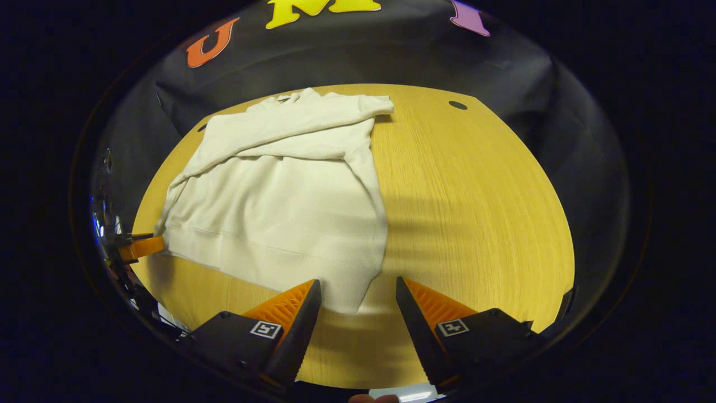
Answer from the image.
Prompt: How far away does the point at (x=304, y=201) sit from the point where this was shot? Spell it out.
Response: Twenty centimetres

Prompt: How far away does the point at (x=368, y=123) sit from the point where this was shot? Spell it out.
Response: Twenty-eight centimetres

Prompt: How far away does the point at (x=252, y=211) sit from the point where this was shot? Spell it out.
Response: Nineteen centimetres

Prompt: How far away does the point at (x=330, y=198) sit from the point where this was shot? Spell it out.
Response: Twenty centimetres

